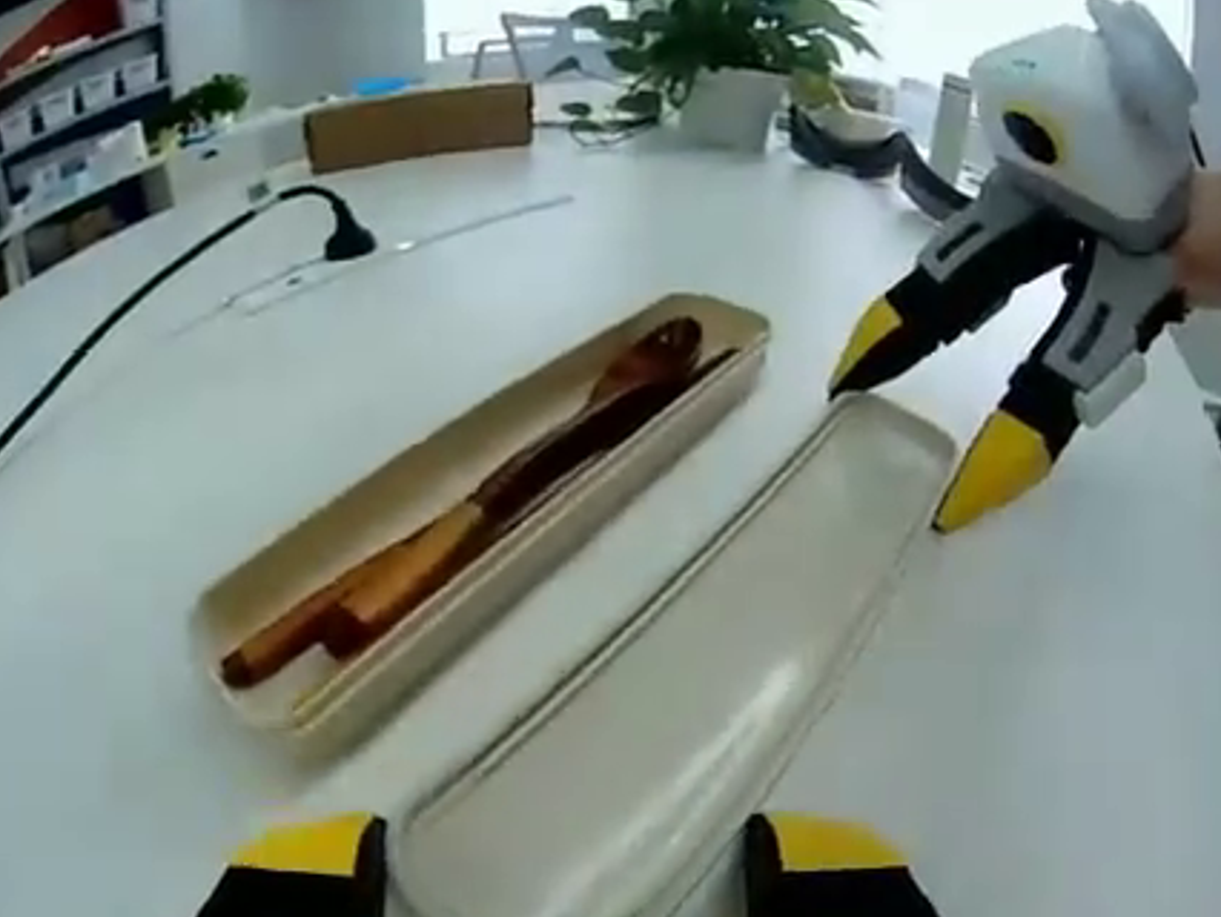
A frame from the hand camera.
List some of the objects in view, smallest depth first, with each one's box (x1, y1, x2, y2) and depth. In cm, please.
1. beige plastic box: [192, 295, 768, 762], 13.0 cm
2. brown cardboard box: [304, 83, 533, 172], 63.8 cm
3. green potted plant: [149, 75, 249, 140], 208.1 cm

